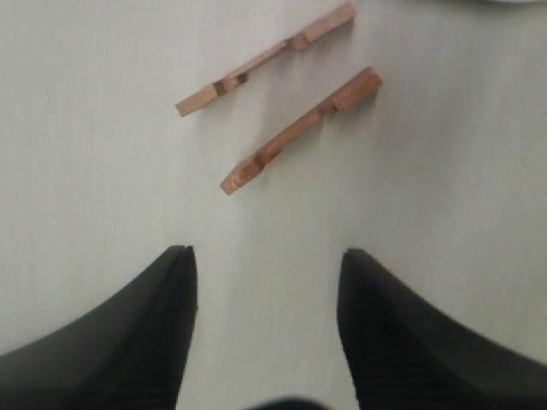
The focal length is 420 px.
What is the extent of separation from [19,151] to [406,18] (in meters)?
0.190

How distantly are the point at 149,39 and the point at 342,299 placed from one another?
136 millimetres

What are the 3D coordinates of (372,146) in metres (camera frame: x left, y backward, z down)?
(-0.043, -0.178, -0.017)

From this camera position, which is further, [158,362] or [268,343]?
[268,343]

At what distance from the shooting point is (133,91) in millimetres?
191

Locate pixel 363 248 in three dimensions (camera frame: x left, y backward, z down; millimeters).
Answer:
(-42, -194, 29)

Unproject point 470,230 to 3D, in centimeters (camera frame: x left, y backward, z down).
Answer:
(-8.5, -18.2, 1.9)

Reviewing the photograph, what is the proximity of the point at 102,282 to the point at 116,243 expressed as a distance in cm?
2.7

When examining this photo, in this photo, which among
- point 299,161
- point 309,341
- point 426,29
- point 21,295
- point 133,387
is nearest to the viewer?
point 133,387

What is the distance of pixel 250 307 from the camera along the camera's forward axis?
0.216m

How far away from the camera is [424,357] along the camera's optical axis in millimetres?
65

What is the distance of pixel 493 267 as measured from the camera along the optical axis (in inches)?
7.31

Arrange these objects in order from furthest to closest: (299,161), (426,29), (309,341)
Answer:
(309,341) → (299,161) → (426,29)

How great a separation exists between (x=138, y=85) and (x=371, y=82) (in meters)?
0.102

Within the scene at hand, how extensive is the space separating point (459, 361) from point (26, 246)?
231mm

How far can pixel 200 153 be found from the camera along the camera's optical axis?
19.4 cm

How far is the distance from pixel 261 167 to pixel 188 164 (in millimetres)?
39

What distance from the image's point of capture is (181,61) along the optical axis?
18.2 cm

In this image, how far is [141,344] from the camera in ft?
0.242

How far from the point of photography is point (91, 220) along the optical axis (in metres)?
0.217

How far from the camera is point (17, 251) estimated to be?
0.232 meters

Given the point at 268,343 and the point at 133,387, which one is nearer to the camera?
the point at 133,387
